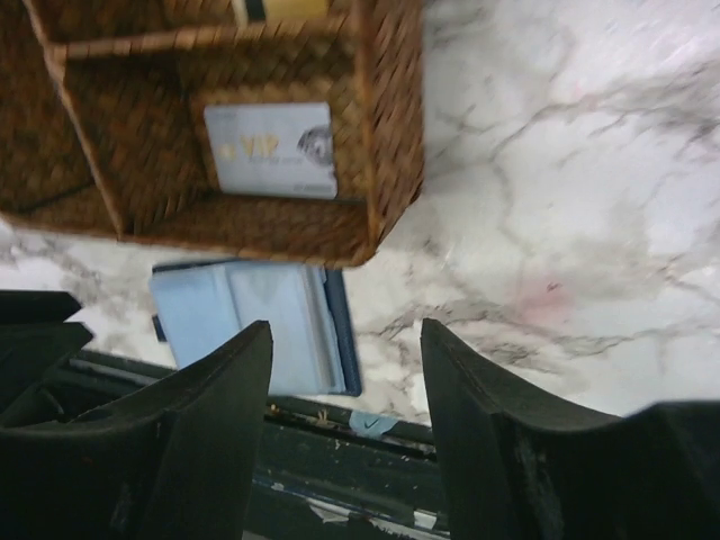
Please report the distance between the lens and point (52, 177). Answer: 0.304 metres
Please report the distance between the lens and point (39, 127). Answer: 0.296 metres
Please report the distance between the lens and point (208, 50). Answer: 0.249 metres
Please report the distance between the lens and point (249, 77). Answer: 0.250 metres
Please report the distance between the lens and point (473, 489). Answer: 0.080 metres
